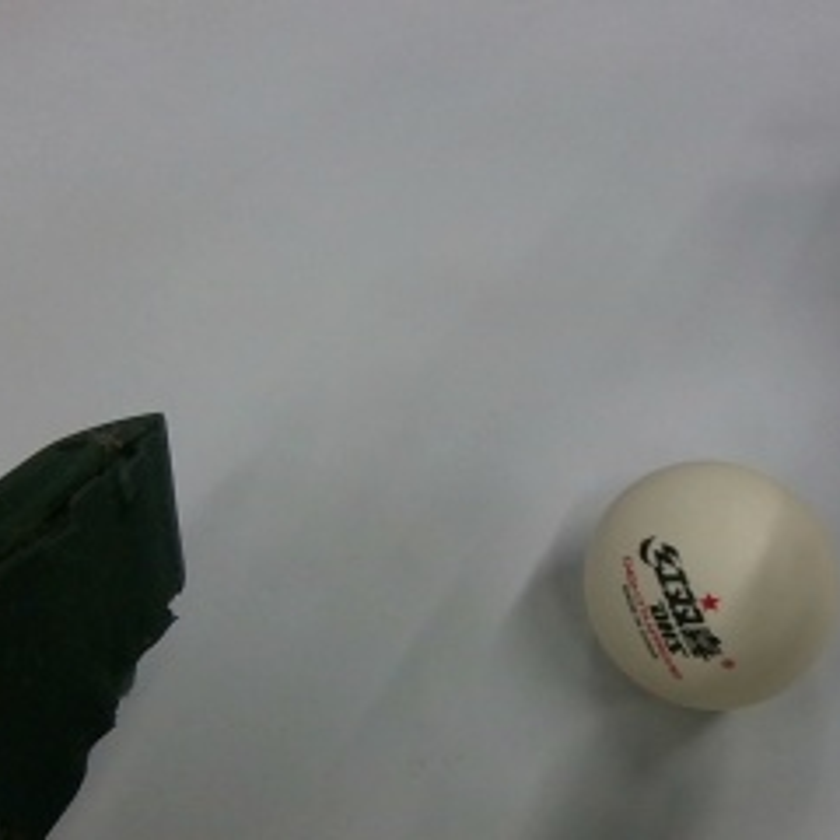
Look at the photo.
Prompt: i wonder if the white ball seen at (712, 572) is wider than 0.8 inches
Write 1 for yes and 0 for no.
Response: 1

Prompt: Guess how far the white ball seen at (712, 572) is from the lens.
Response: About 108 millimetres.

